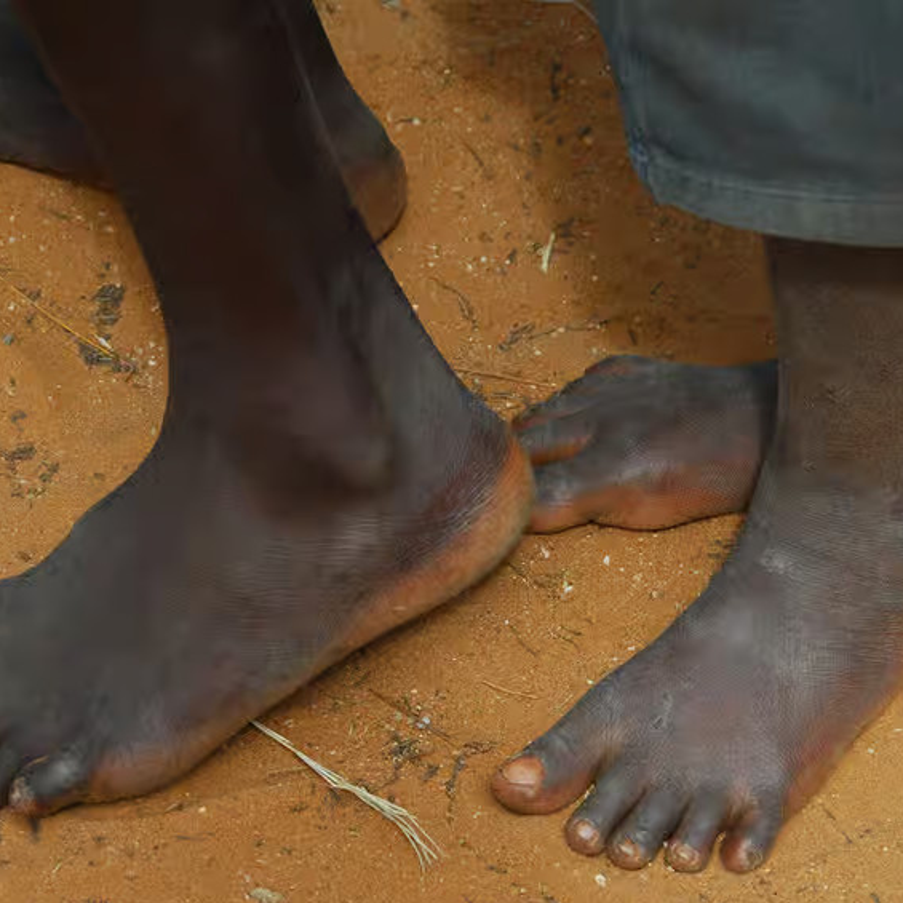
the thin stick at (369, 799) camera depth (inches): 36.4
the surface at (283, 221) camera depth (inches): 33.7
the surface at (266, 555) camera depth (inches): 36.4
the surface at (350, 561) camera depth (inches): 36.8
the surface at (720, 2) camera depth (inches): 30.2
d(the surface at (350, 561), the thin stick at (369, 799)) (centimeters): 9.4
